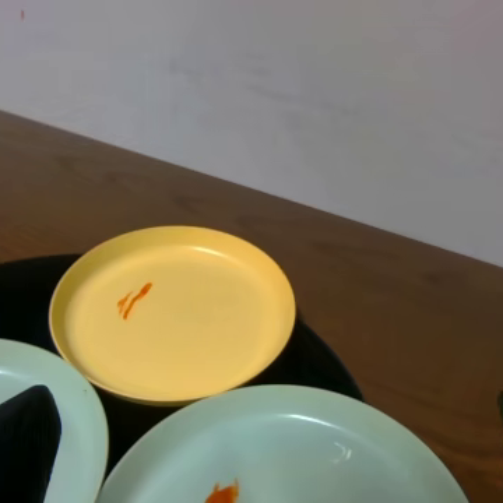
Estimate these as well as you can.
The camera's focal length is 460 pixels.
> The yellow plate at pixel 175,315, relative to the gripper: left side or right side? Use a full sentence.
For alignment with the yellow plate at pixel 175,315, the direction of travel is left.
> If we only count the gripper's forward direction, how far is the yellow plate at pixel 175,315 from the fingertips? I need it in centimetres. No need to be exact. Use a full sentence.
The along-axis distance from the fingertips to the yellow plate at pixel 175,315 works out to 23cm.
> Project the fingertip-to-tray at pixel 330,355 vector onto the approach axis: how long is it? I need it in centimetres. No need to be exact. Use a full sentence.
To be level with the tray at pixel 330,355, the gripper must still advance 23cm.
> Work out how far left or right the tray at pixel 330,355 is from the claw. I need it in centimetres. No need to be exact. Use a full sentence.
Compared with the fingertips, the tray at pixel 330,355 sits off to the side by 5cm to the right.
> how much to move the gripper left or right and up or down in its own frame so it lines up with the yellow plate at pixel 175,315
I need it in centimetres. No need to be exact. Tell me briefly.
Move the gripper 7cm to the left and 12cm down.
